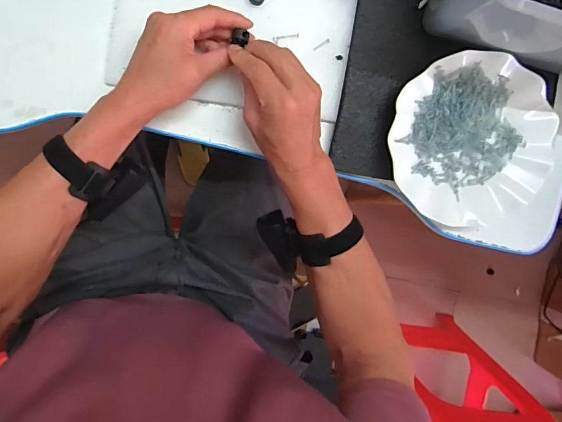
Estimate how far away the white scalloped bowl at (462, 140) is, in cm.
42.8
